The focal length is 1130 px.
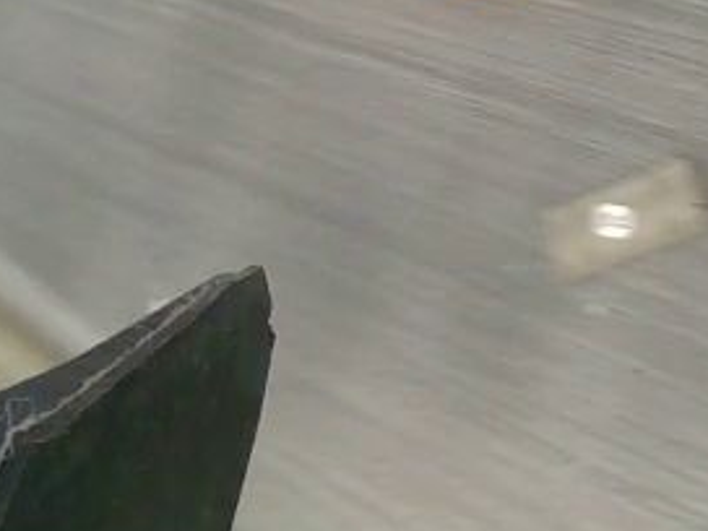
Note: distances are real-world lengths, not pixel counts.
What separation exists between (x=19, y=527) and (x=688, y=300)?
11.18 inches

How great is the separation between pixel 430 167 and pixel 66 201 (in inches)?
7.71

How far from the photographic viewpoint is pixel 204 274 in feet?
1.554

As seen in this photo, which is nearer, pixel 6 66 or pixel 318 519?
pixel 318 519

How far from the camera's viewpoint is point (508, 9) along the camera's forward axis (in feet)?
1.277

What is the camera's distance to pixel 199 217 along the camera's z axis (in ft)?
1.566

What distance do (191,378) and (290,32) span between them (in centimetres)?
34.3

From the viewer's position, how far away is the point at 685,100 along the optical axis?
1.134 feet

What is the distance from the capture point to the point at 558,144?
37.4cm

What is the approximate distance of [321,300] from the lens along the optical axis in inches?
17.09

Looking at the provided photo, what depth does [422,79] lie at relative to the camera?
0.411 metres

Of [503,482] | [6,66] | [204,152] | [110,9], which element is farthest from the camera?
[6,66]

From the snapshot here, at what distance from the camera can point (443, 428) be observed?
39.7 cm

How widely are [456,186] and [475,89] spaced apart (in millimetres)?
35

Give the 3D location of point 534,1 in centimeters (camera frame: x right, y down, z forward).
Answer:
(6.3, -9.2, 38.3)

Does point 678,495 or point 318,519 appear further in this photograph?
point 318,519

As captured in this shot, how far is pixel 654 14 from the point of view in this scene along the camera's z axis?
0.354 metres

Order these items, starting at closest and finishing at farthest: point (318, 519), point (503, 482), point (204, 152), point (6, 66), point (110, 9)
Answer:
point (503, 482), point (318, 519), point (204, 152), point (110, 9), point (6, 66)

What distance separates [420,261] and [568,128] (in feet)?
0.242

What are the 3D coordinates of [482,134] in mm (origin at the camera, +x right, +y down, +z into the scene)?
(46, -46, 393)

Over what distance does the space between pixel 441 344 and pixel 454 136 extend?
0.074m

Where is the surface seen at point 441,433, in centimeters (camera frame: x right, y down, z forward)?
(3.2, 5.8, 39.7)

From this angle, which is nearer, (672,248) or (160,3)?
(672,248)
